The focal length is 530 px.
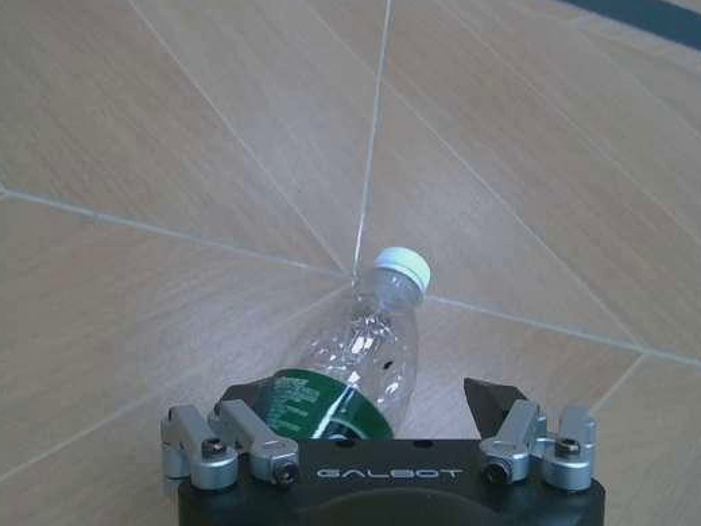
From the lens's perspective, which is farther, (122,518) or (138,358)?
(138,358)

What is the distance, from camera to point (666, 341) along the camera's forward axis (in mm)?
376

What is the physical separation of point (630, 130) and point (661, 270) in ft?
0.565

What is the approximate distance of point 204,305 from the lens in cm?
29.1

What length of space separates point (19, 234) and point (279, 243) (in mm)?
143

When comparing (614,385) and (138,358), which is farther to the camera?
(614,385)

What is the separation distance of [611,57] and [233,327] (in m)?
0.533

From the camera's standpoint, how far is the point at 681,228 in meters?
0.453

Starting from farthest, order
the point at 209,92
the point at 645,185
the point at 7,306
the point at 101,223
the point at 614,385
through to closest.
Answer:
1. the point at 645,185
2. the point at 209,92
3. the point at 614,385
4. the point at 101,223
5. the point at 7,306

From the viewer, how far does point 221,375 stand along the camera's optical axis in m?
0.272

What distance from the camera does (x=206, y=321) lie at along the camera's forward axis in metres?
0.286

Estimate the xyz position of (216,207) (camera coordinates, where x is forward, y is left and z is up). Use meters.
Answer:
(0.329, 0.084, 0.035)

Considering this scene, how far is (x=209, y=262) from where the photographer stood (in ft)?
1.006

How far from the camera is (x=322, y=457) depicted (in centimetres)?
14.1

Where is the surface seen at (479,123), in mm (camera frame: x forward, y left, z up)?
(454, -110, 119)

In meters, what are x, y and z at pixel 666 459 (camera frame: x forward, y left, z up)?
(0.320, -0.194, -0.121)

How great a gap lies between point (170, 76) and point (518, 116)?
0.296 metres

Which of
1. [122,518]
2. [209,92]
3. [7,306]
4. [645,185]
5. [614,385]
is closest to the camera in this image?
[122,518]

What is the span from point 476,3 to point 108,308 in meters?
0.498

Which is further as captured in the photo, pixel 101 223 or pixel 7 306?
pixel 101 223

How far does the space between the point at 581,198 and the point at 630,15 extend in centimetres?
36.7

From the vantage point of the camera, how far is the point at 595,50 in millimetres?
585

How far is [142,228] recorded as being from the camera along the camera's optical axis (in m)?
0.306
